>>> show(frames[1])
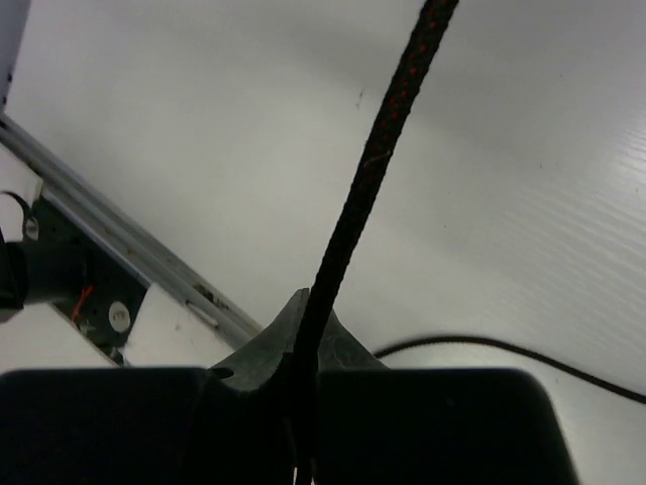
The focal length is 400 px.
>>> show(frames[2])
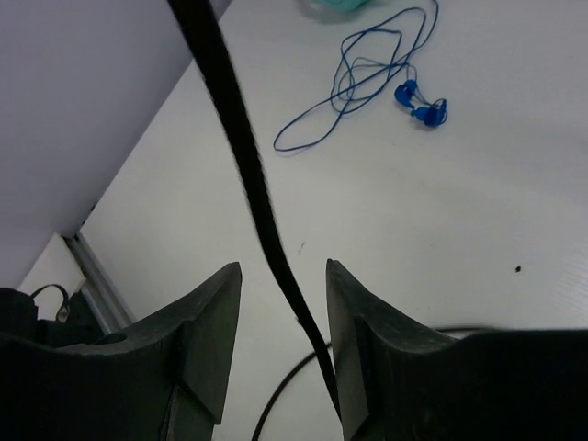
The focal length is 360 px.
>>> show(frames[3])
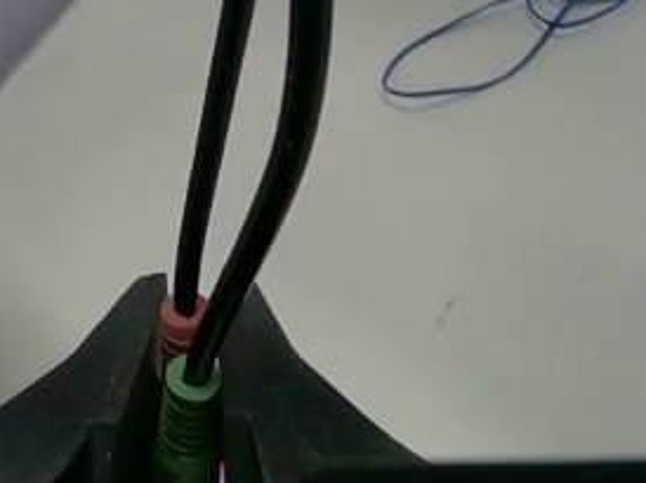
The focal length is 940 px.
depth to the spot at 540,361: 36.6 cm
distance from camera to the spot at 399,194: 44.0 cm
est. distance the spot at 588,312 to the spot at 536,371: 3.0 cm
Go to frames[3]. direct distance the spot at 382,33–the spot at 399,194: 10.9 cm
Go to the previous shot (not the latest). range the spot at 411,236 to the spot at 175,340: 24.7 cm
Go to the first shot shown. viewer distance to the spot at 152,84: 36.4 cm
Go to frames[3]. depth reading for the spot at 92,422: 8.8 cm
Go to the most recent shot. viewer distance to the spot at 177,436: 11.7 cm
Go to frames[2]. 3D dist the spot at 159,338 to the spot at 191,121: 52.5 cm
